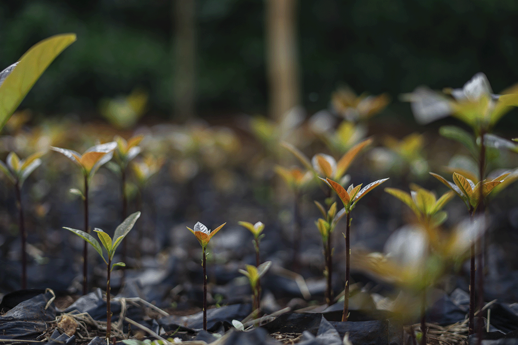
the green leaf at <124, 229> len: 5.2 centimeters
longest extent of the out-of-focus seedling at <88, 172>: 17.6 centimeters
larger_object the young plant at <472, 205> vs the growing tip of seedling at <204, 233>: The young plant
